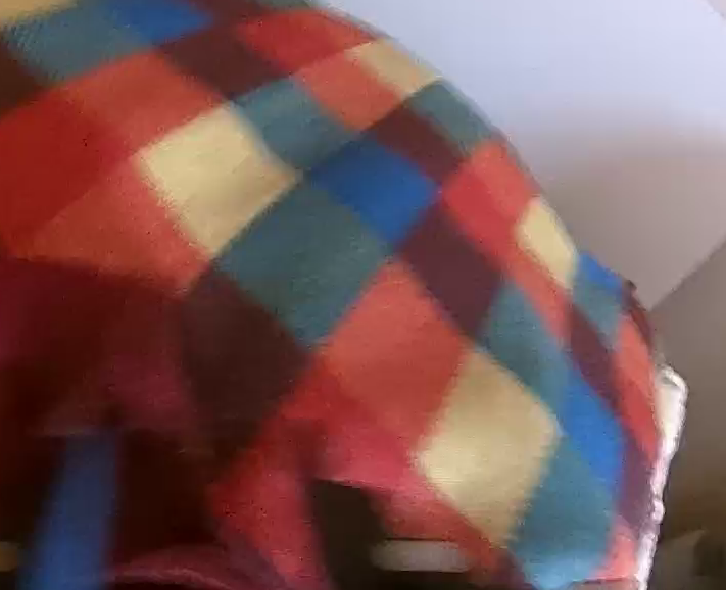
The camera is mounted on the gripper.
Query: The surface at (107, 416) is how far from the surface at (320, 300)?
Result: around 7.1 cm
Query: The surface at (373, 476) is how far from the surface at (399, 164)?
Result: around 12.7 cm
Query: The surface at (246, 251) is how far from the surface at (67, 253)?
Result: around 5.0 cm
